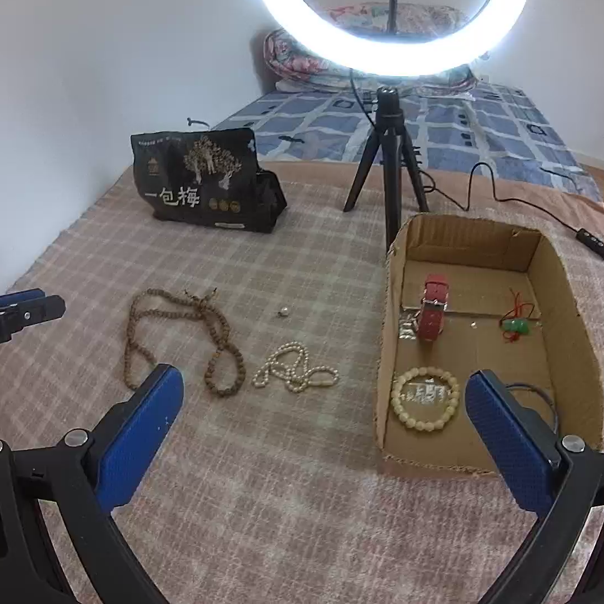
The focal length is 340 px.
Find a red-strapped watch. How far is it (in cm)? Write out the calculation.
Position in the image: (430, 319)
Endpoints: (427, 340), (438, 275)
Size in pixels = √((438 - 427)² + (340 - 275)²) = 66 px
Actual size ≈ 5.7 cm
Distance = focal length · actual size / size in pixels = 340 · 5.7 / 66 = 29.4 cm
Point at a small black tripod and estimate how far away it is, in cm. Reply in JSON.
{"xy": [390, 136], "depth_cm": 34.9}
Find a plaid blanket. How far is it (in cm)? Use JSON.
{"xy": [264, 499], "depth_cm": 21.5}
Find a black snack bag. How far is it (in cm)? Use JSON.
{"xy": [202, 178], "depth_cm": 44.4}
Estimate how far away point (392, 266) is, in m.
0.311
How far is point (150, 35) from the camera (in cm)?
59.8
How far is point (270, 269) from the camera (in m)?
0.405
